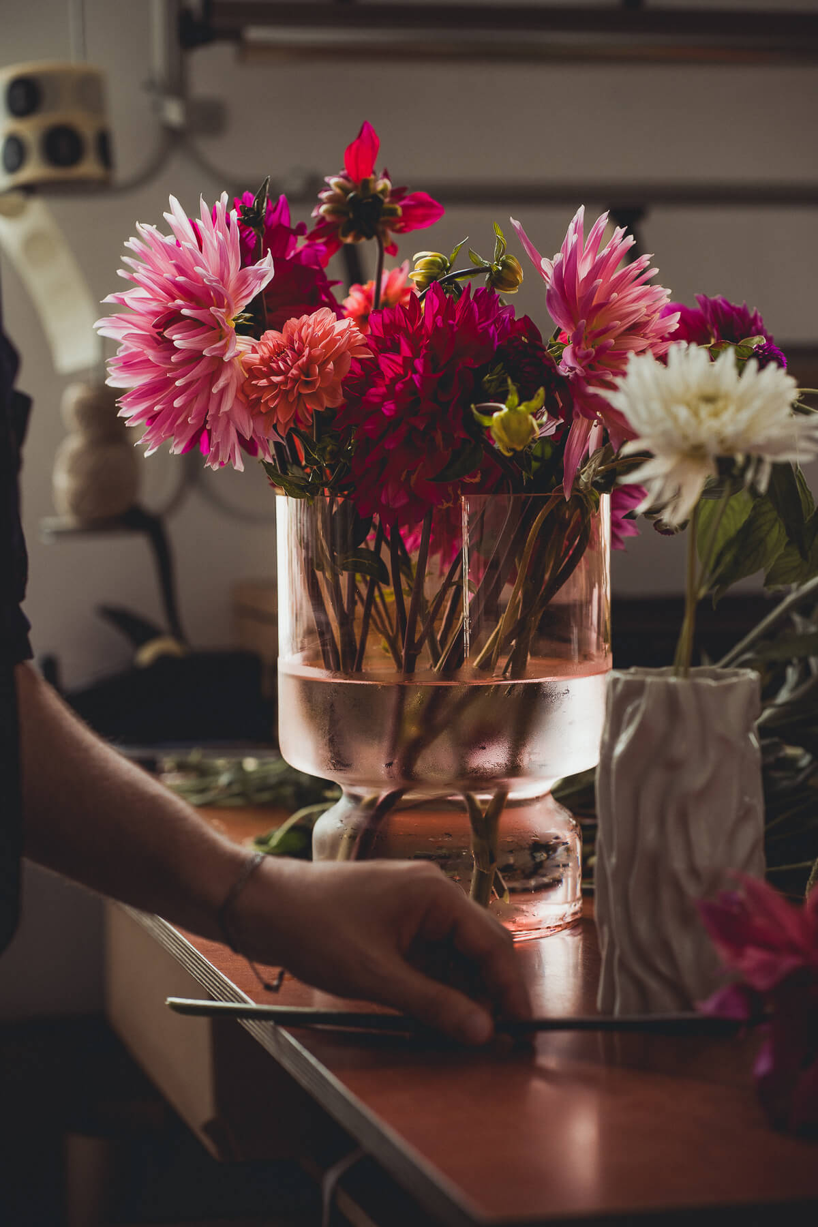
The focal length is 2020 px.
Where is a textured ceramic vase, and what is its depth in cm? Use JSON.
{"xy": [671, 828], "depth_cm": 103.9}
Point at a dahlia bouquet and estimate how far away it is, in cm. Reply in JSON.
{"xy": [382, 363], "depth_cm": 115.1}
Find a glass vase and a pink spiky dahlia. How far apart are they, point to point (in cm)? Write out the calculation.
Glass vase: at (450, 685), depth ~ 119.5 cm
Pink spiky dahlia: at (600, 325), depth ~ 115.1 cm
Offset across the image ~ 22.3 cm
Depth offset = 119.5 - 115.1 = 4.4 cm
Distance = sqrt(offset across the image**2 + depth offset**2) = sqrt(22.3**2 + 4.4**2) = 22.7 cm
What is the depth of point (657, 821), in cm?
104.3
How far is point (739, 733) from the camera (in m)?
1.043
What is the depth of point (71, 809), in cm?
111.4
